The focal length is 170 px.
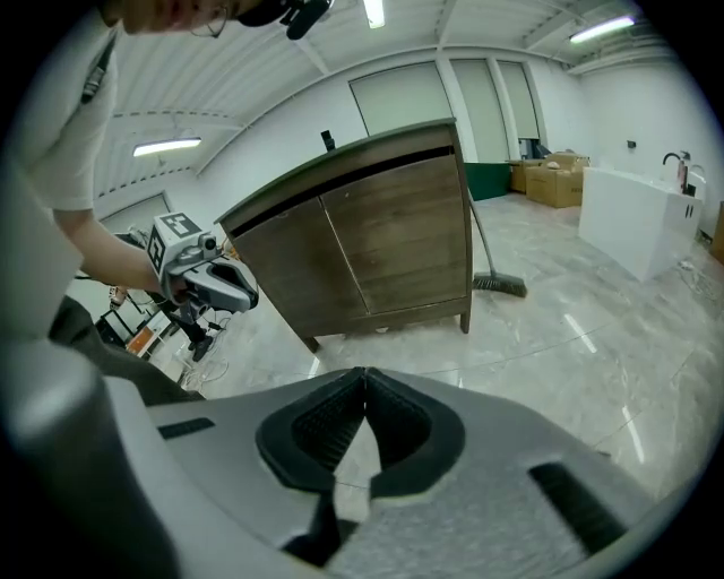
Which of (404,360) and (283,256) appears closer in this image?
(283,256)

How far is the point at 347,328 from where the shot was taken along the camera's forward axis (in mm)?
713

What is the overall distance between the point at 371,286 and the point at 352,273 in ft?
0.266

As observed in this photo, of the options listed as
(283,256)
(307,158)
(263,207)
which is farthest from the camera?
(307,158)

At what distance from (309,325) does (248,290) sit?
55.1 centimetres

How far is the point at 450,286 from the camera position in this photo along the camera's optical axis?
545 mm

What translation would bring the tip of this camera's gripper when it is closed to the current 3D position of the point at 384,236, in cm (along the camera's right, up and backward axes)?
(6.3, 19.0, -37.1)

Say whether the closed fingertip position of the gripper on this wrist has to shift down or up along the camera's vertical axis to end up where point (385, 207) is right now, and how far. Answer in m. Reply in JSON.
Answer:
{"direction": "up", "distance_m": 0.258}

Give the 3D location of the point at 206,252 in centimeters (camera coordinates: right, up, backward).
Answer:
(-24.8, 5.1, -21.2)

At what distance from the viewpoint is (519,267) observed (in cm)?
84.7

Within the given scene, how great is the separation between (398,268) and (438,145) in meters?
0.356

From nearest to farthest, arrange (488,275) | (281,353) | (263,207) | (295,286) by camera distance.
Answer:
(263,207) < (295,286) < (488,275) < (281,353)

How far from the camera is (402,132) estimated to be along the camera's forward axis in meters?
0.319

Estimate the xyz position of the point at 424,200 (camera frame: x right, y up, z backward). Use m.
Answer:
(0.157, 0.219, -0.407)

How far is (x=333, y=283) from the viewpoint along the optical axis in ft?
1.932

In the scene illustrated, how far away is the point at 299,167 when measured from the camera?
38.2 cm

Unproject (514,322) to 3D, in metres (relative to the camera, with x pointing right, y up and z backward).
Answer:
(0.656, -0.166, -0.604)

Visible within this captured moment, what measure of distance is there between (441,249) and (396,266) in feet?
0.477

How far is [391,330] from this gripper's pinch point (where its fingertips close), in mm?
753

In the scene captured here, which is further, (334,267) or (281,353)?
(281,353)

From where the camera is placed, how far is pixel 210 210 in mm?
3372

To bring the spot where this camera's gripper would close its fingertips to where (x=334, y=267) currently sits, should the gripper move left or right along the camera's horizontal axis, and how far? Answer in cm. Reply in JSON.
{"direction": "left", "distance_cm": 9.1}

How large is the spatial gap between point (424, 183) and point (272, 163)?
380.3 cm

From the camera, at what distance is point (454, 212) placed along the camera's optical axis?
1.352 ft

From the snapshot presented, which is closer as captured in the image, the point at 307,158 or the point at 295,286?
the point at 295,286

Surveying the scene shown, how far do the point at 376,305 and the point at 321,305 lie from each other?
8.32 inches

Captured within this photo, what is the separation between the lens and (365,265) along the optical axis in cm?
53.6
